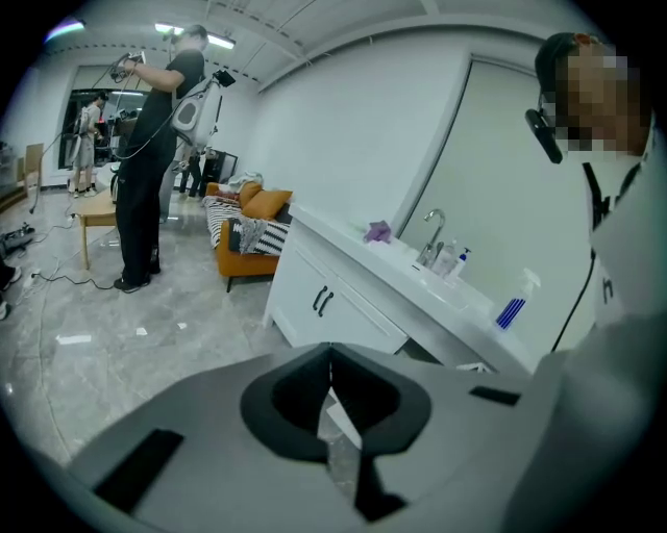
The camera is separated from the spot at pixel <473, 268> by 720 mm.
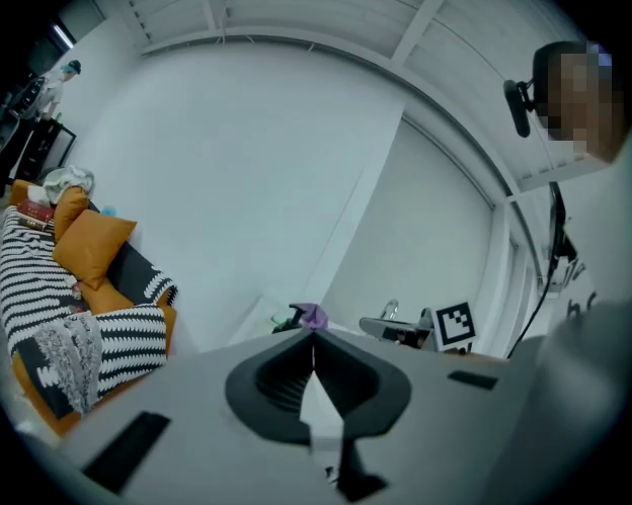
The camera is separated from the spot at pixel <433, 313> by 184 mm.
